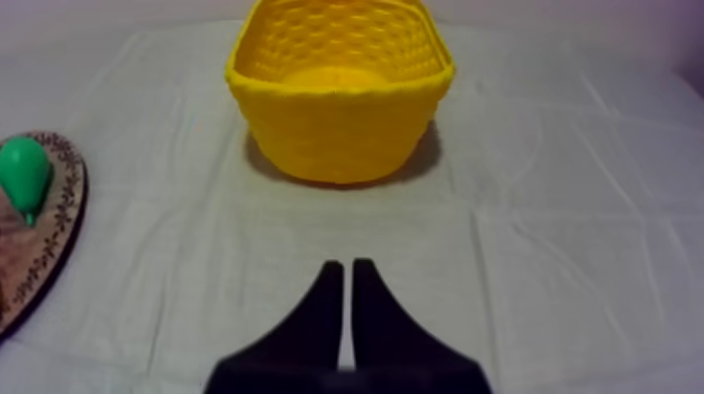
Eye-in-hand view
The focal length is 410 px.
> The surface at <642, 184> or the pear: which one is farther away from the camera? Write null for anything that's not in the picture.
The surface at <642, 184>.
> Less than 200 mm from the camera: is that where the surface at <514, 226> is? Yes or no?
No.
